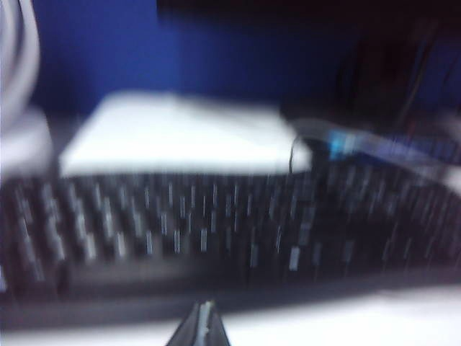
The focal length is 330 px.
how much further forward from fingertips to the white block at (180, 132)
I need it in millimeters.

338 mm.

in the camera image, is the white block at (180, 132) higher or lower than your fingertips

Higher.

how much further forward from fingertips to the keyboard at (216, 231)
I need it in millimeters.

130 mm.

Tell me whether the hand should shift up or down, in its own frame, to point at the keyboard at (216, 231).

Down.

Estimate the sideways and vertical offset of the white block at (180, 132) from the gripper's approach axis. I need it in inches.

Left 2.7 in and down 3.2 in.

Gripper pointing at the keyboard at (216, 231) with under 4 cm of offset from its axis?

Nope.

